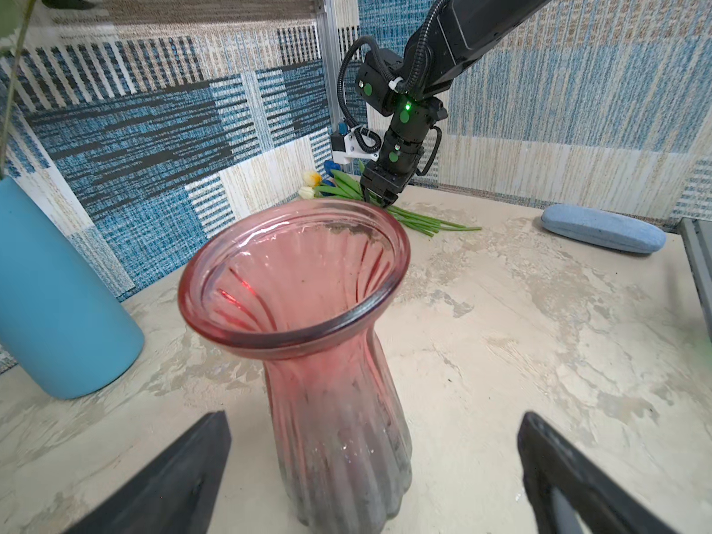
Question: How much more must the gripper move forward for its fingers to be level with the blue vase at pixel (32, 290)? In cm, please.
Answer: 17.7 centimetres

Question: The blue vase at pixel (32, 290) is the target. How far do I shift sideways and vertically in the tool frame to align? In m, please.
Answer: 0.309 metres left / 0.061 metres down

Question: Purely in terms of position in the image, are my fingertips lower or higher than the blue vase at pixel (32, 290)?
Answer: lower

